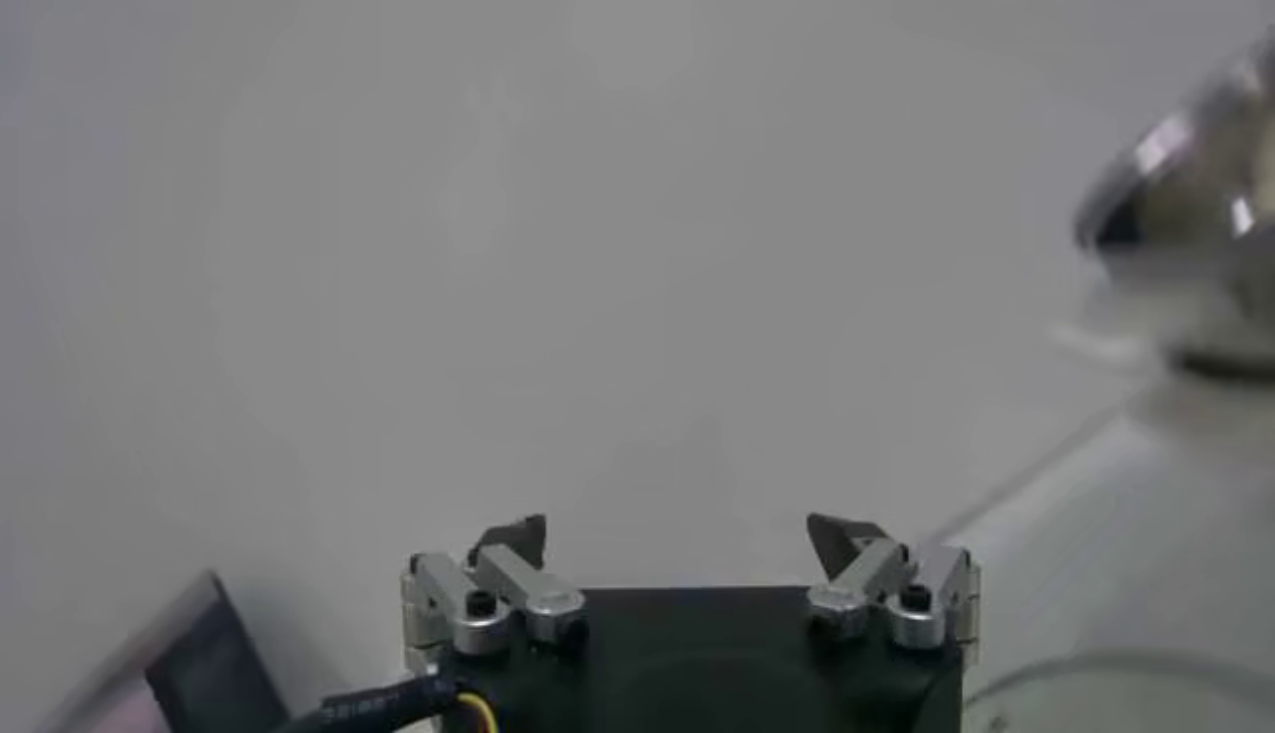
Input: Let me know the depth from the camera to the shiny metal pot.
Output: About 37.3 cm from the camera.
